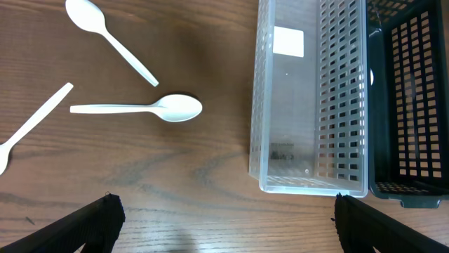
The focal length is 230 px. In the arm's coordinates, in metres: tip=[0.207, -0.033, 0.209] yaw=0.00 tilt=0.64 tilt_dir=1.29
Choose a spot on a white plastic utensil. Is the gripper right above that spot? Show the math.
White plastic utensil: pixel (177, 108)
Spot straight below the gripper: (192, 176)
Gap right in the image ≈ -0.024 m
Gap up in the image ≈ 0.090 m
Image right, in the arm's axes = (cos(yaw), sin(yaw)) = (cos(0.00), sin(0.00)) = (1.000, 0.000)
Image up, in the arm's axes = (-sin(yaw), cos(yaw)) = (0.000, 1.000)
Move = gap right × image right + gap up × image up = -0.024 × (1.000, 0.000) + 0.090 × (0.000, 1.000) = (-0.024, 0.090) m
Goal = tip + move = (0.207, -0.033) + (-0.024, 0.090) = (0.183, 0.057) m
Distance to move = √((-0.024)² + 0.090²) = 0.093 m
Lined up (within 0.02 m)? 0.093 ≥ 0.02, so no
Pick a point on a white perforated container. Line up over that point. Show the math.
White perforated container: pixel (307, 153)
Spot straight below the gripper: (192, 176)
Gap right in the image ≈ 0.171 m
Gap up in the image ≈ 0.033 m
Image right, in the arm's axes = (cos(yaw), sin(yaw)) = (cos(0.00), sin(0.00)) = (1.000, 0.000)
Image up, in the arm's axes = (-sin(yaw), cos(yaw)) = (0.000, 1.000)
Move = gap right × image right + gap up × image up = 0.171 × (1.000, 0.000) + 0.033 × (0.000, 1.000) = (0.171, 0.033) m
Goal = tip + move = (0.207, -0.033) + (0.171, 0.033) = (0.378, 0.000) m
Distance to move = √(0.171² + 0.033²) = 0.174 m
Lined up before the move (within 0.02 m)? 0.174 ≥ 0.02, so no
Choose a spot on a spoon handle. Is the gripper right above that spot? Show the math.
Spoon handle: pixel (136, 64)
Spot straight below the gripper: (192, 176)
Gap right in the image ≈ -0.081 m
Gap up in the image ≈ 0.150 m
Image right, in the arm's axes = (cos(yaw), sin(yaw)) = (cos(0.00), sin(0.00)) = (1.000, 0.000)
Image up, in the arm's axes = (-sin(yaw), cos(yaw)) = (0.000, 1.000)
Move = gap right × image right + gap up × image up = -0.081 × (1.000, 0.000) + 0.150 × (0.000, 1.000) = (-0.081, 0.150) m
Goal = tip + move = (0.207, -0.033) + (-0.081, 0.150) = (0.126, 0.117) m
Distance to move = √((-0.081)² + 0.150²) = 0.170 m
Lined up (within 0.02 m)? 0.170 ≥ 0.02, so no
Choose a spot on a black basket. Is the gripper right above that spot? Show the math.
Black basket: pixel (407, 91)
Spot straight below the gripper: (192, 176)
Gap right in the image ≈ 0.323 m
Gap up in the image ≈ 0.129 m
Image right, in the arm's axes = (cos(yaw), sin(yaw)) = (cos(0.00), sin(0.00)) = (1.000, 0.000)
Image up, in the arm's axes = (-sin(yaw), cos(yaw)) = (0.000, 1.000)
Move = gap right × image right + gap up × image up = 0.323 × (1.000, 0.000) + 0.129 × (0.000, 1.000) = (0.323, 0.129) m
Goal = tip + move = (0.207, -0.033) + (0.323, 0.129) = (0.530, 0.096) m
Distance to move = √(0.323² + 0.129²) = 0.348 m
Lined up (within 0.02 m)? 0.348 ≥ 0.02, so no
